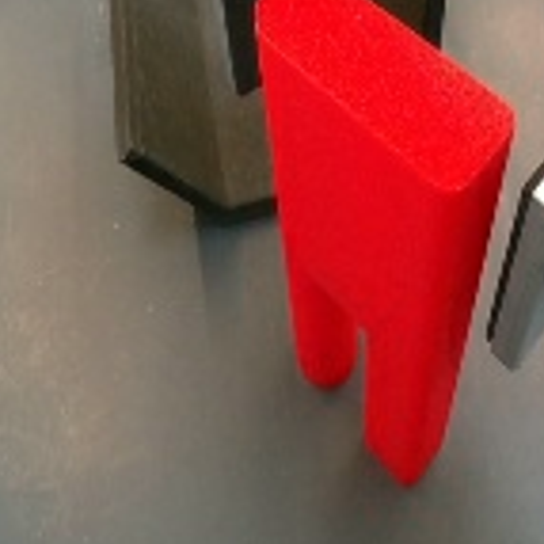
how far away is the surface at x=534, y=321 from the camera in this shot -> 127 mm
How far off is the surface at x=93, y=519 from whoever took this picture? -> 180 mm
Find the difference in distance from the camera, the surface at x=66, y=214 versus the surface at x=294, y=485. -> 56 mm
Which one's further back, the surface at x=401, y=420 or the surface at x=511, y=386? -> The surface at x=511, y=386
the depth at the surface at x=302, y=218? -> 134 mm
